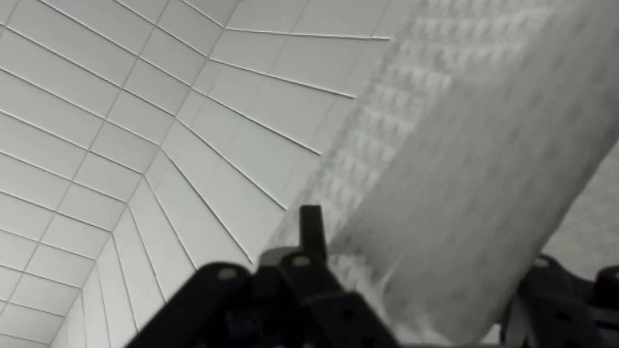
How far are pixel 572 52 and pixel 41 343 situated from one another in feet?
3.796

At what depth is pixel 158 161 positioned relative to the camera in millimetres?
993

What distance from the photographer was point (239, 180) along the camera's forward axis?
0.671 m

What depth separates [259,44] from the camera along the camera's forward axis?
0.844m

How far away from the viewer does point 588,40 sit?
116mm

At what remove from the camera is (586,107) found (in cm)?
11.5

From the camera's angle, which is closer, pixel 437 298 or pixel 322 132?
pixel 437 298

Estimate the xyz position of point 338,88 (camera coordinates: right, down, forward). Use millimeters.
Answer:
(34, -101, 580)

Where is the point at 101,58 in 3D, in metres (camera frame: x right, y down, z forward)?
(-0.401, -0.222, 0.940)

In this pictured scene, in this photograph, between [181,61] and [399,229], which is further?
[181,61]

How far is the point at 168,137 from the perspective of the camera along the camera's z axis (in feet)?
3.316

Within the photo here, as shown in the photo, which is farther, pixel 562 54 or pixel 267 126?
pixel 267 126

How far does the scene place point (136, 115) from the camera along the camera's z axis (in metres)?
0.988

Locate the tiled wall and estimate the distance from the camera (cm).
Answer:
(9, 149), 90.0 cm

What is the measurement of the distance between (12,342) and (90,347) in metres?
0.285

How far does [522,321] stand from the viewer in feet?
0.353

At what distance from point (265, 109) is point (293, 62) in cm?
7.9

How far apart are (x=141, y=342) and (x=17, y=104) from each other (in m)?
0.959
